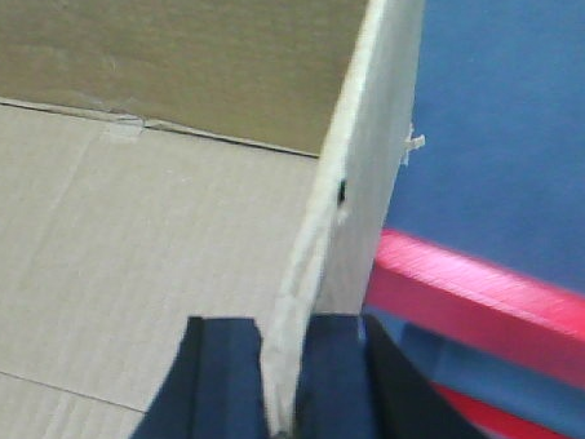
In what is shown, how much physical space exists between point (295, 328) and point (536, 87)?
51.9 centimetres

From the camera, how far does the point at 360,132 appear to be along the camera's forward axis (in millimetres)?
119

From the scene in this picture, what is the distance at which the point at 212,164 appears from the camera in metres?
0.338

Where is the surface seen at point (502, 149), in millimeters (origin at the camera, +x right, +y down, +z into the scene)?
(169, -57, 516)

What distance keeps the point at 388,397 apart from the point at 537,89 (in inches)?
20.66

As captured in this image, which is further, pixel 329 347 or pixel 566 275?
pixel 566 275

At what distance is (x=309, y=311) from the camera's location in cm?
10.1

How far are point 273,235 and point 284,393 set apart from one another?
8.85 inches

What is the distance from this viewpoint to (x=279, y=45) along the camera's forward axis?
0.892ft

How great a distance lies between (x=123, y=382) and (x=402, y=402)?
226 mm

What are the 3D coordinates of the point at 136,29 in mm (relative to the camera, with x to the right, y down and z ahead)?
(-71, -87, 286)

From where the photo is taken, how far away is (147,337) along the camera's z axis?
294 millimetres

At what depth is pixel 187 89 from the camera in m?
0.316

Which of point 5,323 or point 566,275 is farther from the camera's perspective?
point 566,275

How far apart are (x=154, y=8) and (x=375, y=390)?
0.746 ft

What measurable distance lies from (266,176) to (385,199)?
3.48 inches

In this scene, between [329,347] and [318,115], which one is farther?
[318,115]

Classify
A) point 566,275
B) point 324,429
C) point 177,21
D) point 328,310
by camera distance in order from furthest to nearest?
point 566,275 → point 177,21 → point 328,310 → point 324,429

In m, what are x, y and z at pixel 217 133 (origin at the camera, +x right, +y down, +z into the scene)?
(-0.041, -0.047, 0.343)

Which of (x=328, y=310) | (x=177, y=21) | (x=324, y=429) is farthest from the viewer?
(x=177, y=21)

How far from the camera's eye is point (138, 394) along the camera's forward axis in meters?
0.283

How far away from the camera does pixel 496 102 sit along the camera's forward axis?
0.541 metres

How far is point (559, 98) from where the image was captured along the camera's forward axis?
546mm
